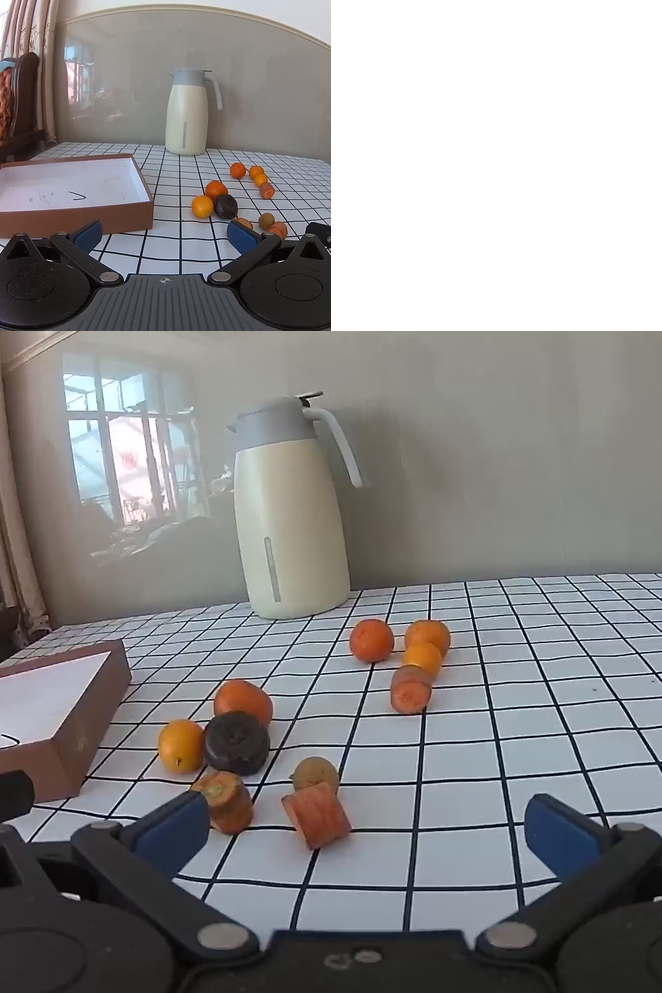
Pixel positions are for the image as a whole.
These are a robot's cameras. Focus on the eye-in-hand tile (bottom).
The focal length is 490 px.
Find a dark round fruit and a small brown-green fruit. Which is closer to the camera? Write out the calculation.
Dark round fruit: at (235, 743), depth: about 28.8 cm
Small brown-green fruit: at (314, 774), depth: about 24.8 cm
Compare the depths: 24.8 < 28.8
Answer: small brown-green fruit
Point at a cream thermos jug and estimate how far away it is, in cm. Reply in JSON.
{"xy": [293, 513], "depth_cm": 53.6}
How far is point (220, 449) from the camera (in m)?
0.639
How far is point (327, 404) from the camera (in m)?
0.595
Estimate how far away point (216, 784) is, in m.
0.247
